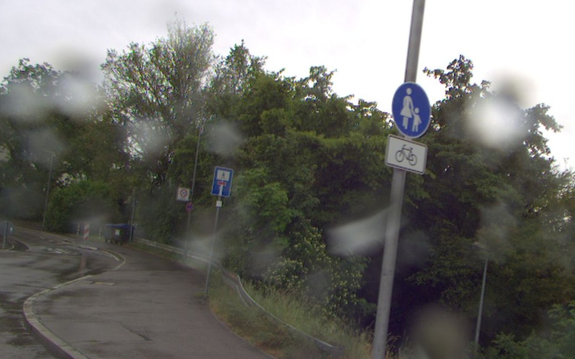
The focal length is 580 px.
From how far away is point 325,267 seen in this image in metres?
15.0

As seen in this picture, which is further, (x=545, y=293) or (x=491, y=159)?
(x=491, y=159)

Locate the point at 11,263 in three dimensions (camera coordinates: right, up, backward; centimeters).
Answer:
(-894, -270, -1976)

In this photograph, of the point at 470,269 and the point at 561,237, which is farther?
the point at 470,269

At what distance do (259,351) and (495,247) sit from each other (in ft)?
31.5

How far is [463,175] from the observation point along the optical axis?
58.5 ft

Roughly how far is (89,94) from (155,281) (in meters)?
25.0

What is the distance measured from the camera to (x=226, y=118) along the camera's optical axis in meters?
20.3

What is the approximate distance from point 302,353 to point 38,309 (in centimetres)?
514

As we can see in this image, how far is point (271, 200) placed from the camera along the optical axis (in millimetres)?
13822

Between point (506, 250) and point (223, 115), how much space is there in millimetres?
10667

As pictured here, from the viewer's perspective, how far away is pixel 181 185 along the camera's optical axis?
33426 millimetres

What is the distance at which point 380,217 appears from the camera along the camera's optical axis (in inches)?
777

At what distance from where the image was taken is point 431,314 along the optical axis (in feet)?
75.0

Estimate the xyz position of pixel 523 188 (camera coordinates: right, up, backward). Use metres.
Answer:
(7.91, -0.26, -19.09)

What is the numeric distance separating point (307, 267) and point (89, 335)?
7818mm

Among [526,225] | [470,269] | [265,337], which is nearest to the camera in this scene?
[265,337]

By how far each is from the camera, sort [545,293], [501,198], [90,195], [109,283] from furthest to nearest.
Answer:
[90,195] > [501,198] > [109,283] > [545,293]

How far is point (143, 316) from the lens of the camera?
33.7ft

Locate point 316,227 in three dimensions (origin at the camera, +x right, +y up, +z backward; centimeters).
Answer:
(85, -135, -1695)

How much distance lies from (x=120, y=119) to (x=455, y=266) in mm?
26967

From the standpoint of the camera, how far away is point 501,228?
627 inches
